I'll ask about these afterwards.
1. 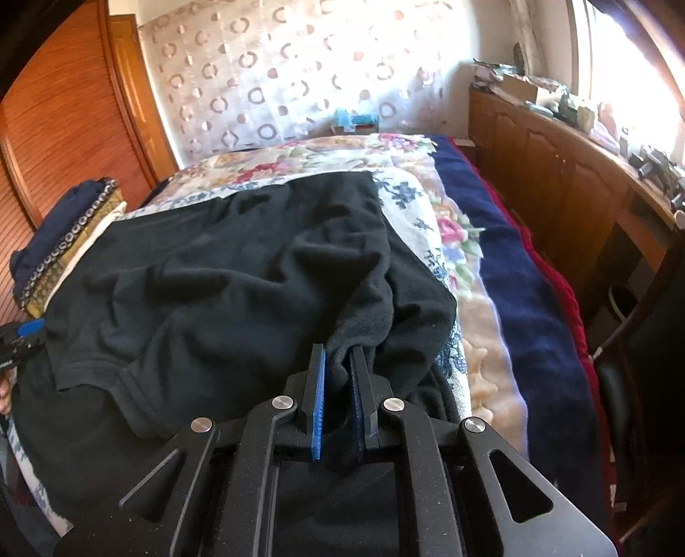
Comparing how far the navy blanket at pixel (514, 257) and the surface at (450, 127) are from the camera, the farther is the surface at (450, 127).
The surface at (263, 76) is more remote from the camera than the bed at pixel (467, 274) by 89.3 centimetres.
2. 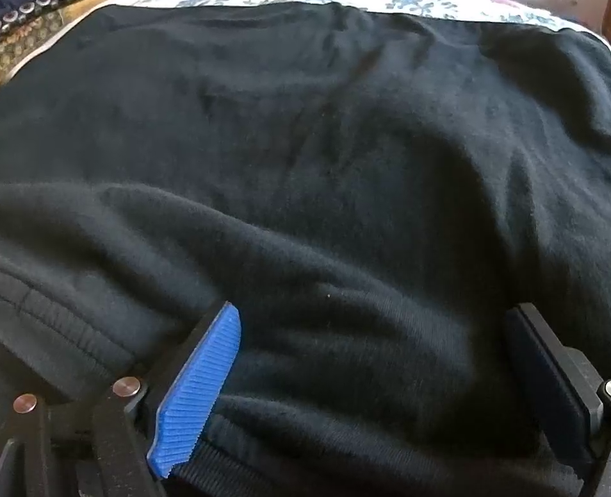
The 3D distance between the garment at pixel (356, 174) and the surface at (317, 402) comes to 8.2 centimetres.
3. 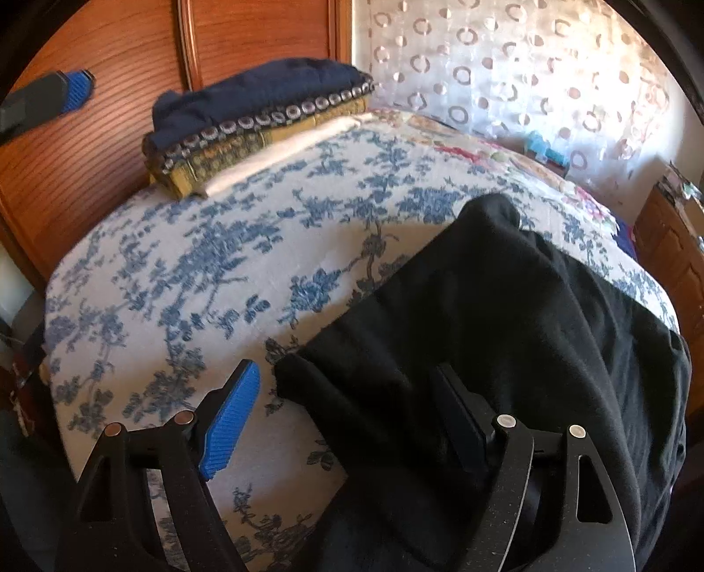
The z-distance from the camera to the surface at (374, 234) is 19.4 centimetres.
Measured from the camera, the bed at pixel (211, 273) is 17.4 centimetres away.
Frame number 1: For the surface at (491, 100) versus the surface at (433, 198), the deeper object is the surface at (491, 100).
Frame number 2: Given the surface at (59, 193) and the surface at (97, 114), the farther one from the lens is the surface at (97, 114).
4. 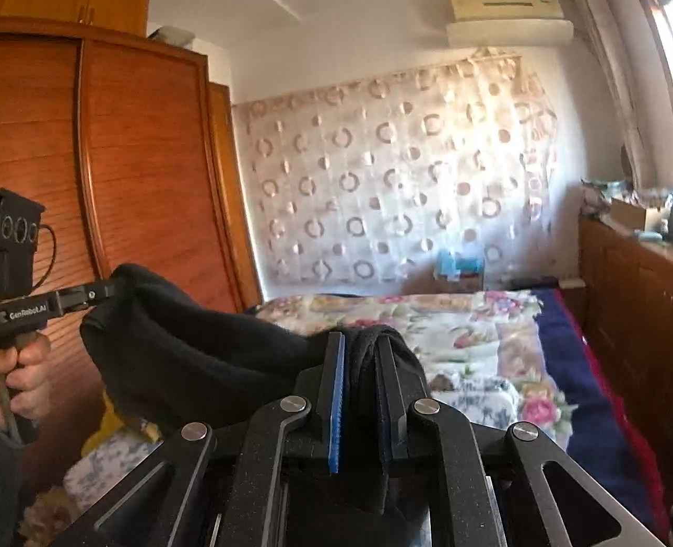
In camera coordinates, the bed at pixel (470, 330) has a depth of 114.4 centimetres.
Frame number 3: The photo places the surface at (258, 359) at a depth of 13.6 centimetres.
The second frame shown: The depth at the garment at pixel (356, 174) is 14.2 centimetres.
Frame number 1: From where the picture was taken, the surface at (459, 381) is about 12.0 centimetres away.
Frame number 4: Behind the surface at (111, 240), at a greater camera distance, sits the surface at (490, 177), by 89.3 centimetres.
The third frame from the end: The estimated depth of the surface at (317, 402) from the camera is 10.1 centimetres.
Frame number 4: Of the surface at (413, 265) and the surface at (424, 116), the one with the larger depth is the surface at (413, 265).
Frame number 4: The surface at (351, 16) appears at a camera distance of 176.1 centimetres.
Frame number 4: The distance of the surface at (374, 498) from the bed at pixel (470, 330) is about 117.0 centimetres.
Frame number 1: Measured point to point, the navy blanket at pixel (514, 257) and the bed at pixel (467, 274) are 14.8 centimetres apart.
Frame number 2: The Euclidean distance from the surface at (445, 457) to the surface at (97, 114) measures 23.7 centimetres.
